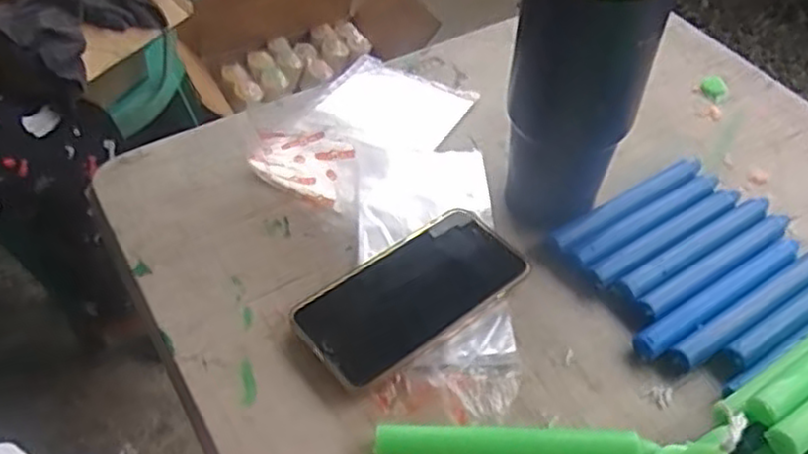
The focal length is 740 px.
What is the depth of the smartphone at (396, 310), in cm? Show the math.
Edge pixels: (313, 353), (504, 240)
Physical size across the view ≈ 15.1 cm
Apparent size = √((504 − 313)² + (353 − 240)²) = 222 px
Depth = focal length × physical size / apparent size = 740 × 15.1 / 222 = 50.3 cm
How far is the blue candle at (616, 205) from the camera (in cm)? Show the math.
Edge pixels: (555, 244), (699, 160)
Physical size across the view ≈ 12.7 cm
Apparent size = √((699 − 555)² + (244 − 160)²) = 167 px
Depth = focal length × physical size / apparent size = 740 × 12.7 / 167 = 56.3 cm
